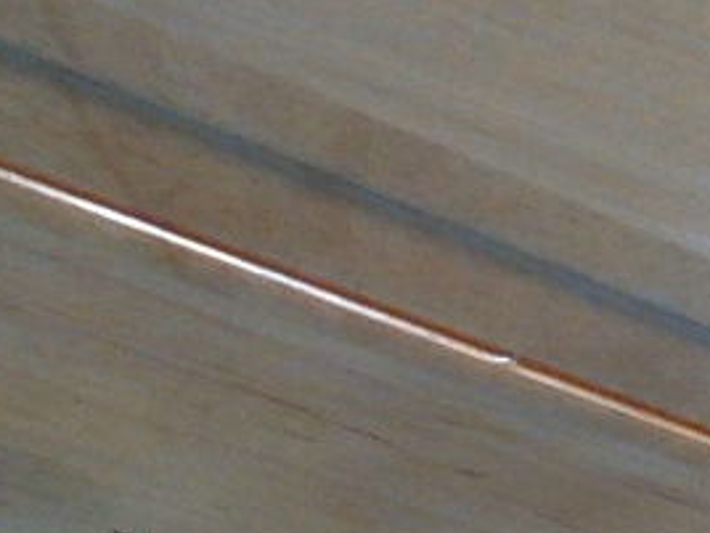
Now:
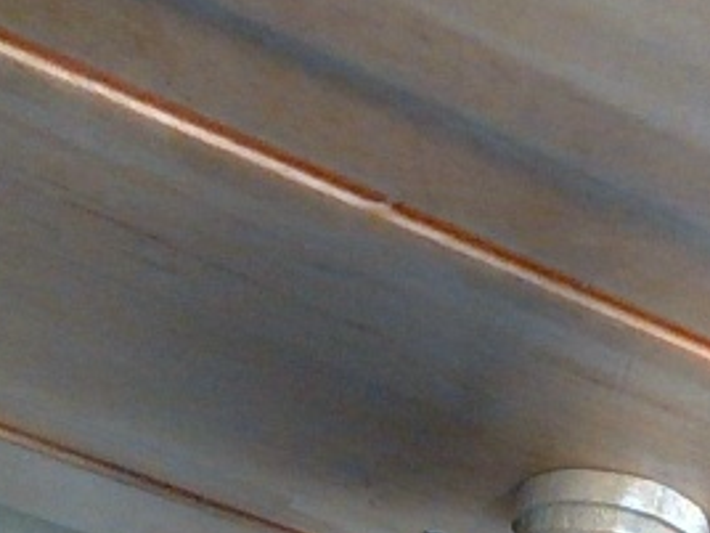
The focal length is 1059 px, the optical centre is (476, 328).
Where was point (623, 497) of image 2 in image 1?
moved
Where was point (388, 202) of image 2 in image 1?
moved
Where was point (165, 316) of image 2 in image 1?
moved
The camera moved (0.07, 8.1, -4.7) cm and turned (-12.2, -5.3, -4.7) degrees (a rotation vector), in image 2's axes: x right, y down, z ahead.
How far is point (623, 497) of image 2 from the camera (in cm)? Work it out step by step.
Match in image 1: it moved, so can't triangulate
Depth ≈ 8.8 cm
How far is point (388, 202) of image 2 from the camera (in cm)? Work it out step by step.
Match in image 1: it moved, so can't triangulate
Depth ≈ 6.5 cm
